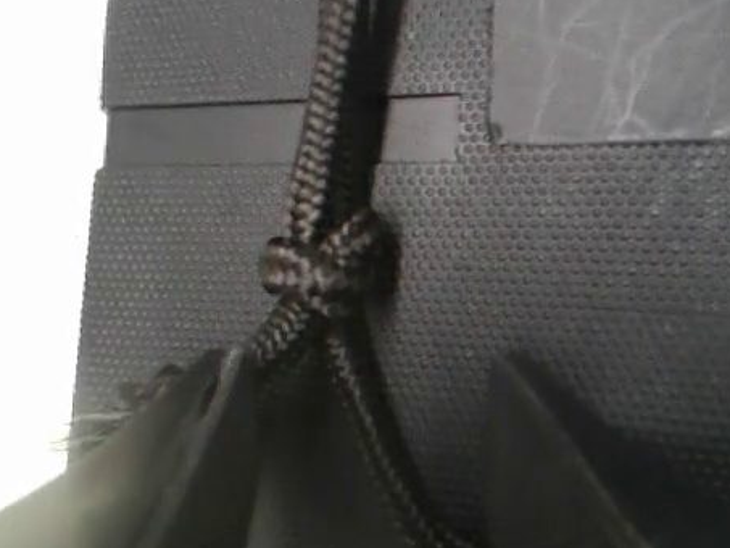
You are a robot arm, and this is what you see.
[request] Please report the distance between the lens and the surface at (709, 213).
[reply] roughly 114 mm
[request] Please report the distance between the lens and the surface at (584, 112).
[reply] roughly 120 mm
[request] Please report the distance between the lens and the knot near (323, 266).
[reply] roughly 126 mm
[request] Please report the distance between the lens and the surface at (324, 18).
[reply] roughly 130 mm
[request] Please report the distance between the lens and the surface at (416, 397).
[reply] roughly 129 mm
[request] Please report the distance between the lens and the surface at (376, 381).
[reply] roughly 130 mm
